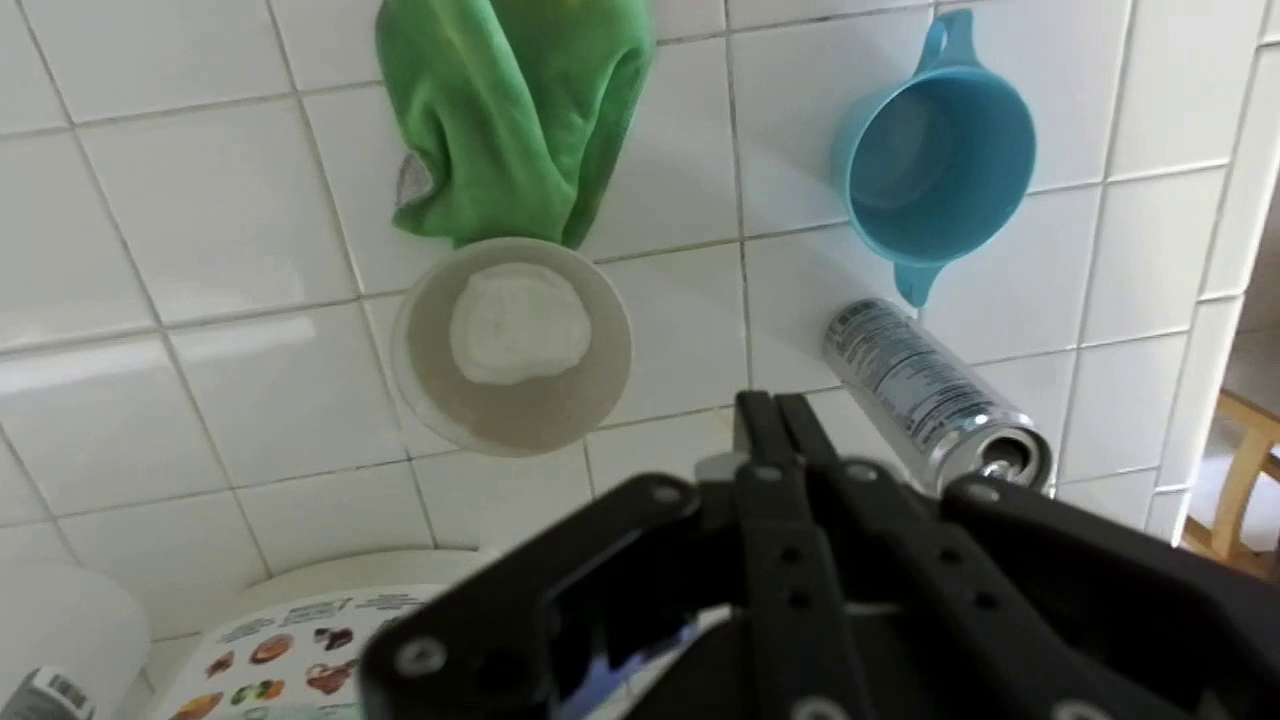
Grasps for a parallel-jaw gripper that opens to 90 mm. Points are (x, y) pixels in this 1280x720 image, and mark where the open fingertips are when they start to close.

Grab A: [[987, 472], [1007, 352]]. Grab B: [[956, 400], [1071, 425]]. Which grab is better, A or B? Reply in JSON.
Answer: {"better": "A", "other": "finger_hits_object"}

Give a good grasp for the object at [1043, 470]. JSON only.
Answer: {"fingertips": [[866, 436], [1049, 383]]}

